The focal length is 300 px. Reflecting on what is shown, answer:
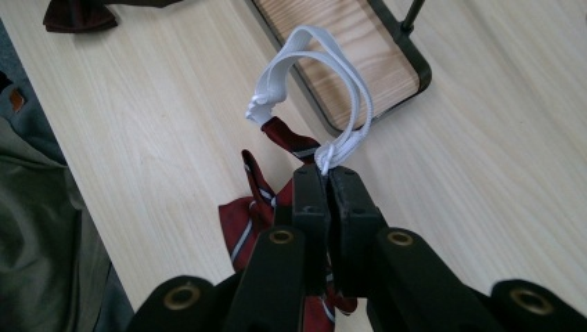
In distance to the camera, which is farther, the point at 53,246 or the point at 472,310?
the point at 53,246

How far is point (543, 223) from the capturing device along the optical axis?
10.42 inches

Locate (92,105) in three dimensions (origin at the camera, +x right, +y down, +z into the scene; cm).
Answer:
(-19.4, -5.8, 28.9)

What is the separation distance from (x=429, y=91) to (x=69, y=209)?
0.40 m

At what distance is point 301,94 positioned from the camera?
0.933 ft

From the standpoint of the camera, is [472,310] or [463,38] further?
[463,38]

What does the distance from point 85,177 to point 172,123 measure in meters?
0.10

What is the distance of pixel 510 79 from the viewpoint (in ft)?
0.92

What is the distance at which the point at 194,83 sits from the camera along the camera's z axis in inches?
11.36

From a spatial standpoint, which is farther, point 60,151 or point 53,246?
point 60,151

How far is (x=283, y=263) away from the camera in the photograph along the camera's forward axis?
0.06m

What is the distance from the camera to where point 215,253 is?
269 mm

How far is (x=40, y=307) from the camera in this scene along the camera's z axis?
1.009ft

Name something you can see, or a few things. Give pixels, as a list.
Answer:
- white strap (314, 53)

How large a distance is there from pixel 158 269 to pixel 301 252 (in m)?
0.25

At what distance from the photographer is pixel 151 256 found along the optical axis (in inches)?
10.64

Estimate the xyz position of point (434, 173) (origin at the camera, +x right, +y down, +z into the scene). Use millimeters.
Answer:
(128, 7, 273)

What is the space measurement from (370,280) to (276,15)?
0.27 m
